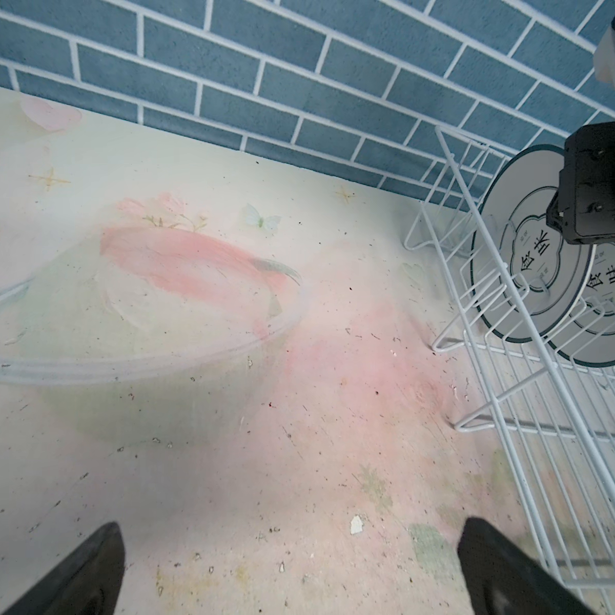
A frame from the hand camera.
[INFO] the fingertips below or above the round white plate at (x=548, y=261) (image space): below
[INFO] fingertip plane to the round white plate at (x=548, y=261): 0.266 metres
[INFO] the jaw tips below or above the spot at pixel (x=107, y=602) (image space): above
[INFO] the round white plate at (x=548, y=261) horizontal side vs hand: right
